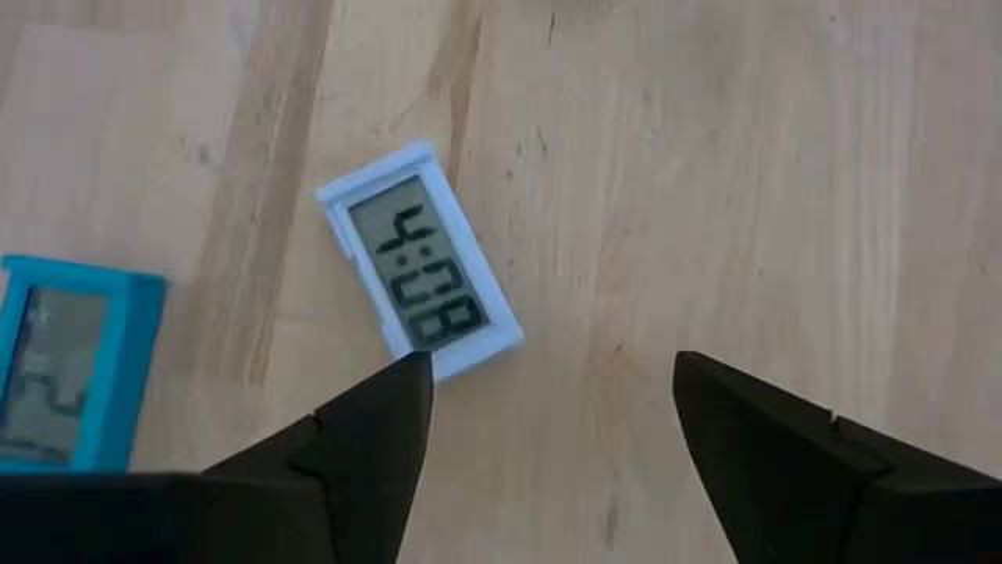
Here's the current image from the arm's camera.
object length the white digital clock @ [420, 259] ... 62 mm
